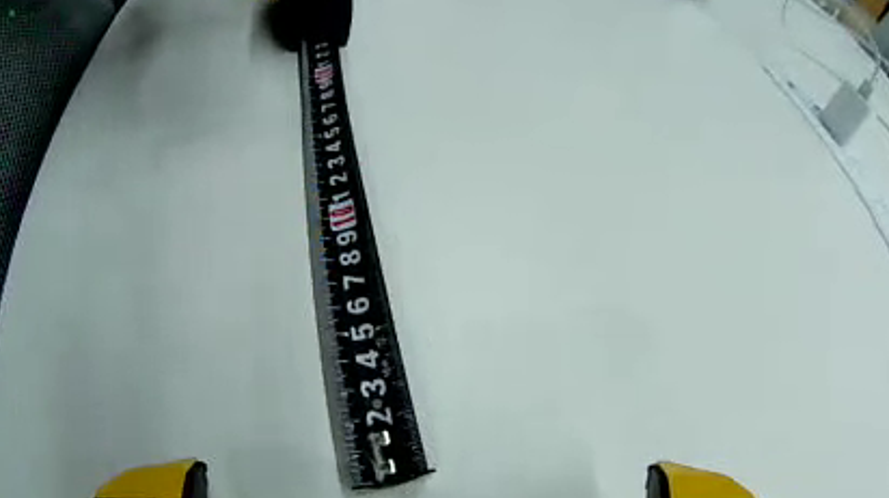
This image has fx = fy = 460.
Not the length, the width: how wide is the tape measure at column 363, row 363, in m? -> 0.025
